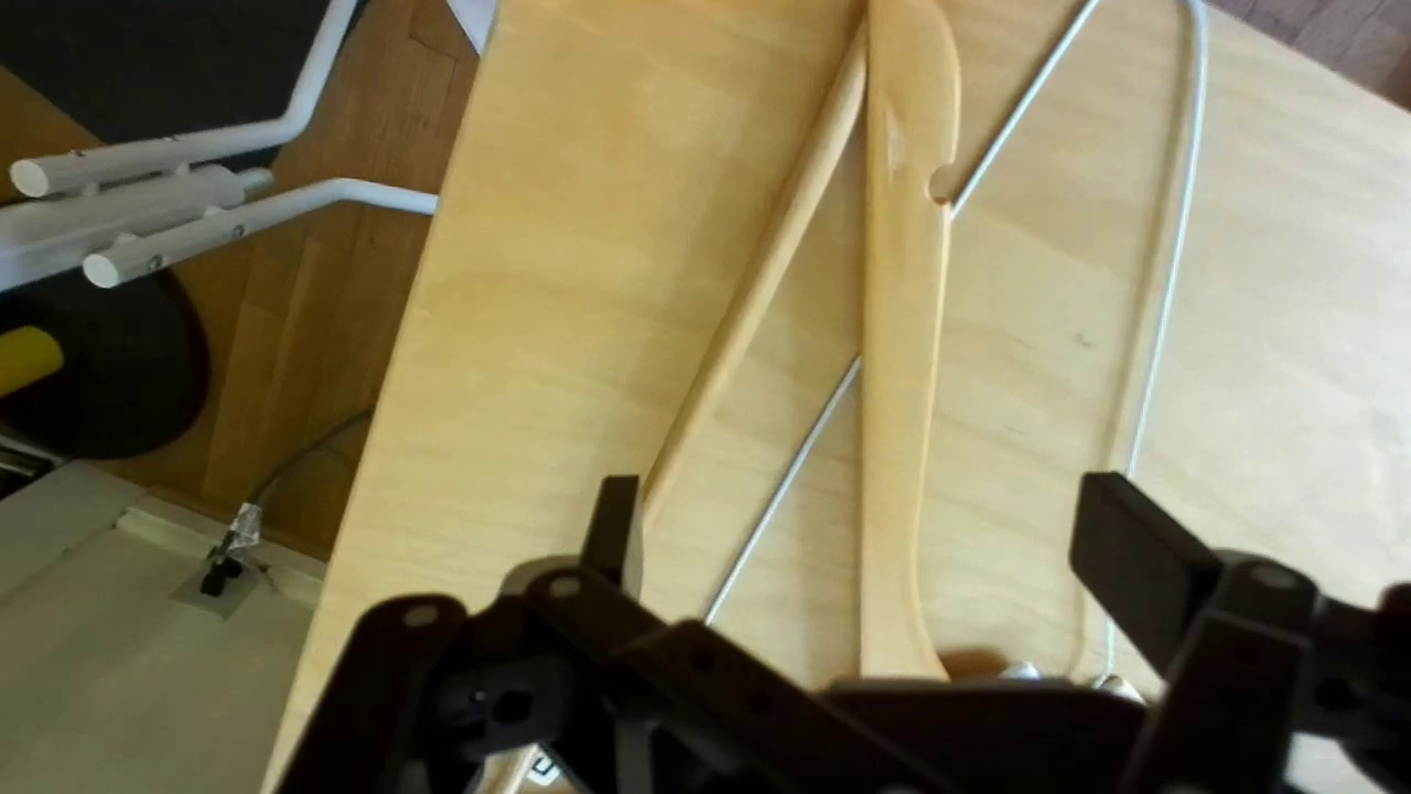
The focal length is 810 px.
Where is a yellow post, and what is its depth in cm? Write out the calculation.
Location: (31, 356)
Edges: (10, 331), (34, 381)
Size in the image = sqrt((34 - 10)**2 + (381 - 331)**2) = 55 px
Actual size ~ 6.2 cm
Depth = focal length * actual size / size in the image = 810 * 6.2 / 55 = 91.3 cm
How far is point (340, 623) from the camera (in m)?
0.26
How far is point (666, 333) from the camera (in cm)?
21.9
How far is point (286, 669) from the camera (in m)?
0.99
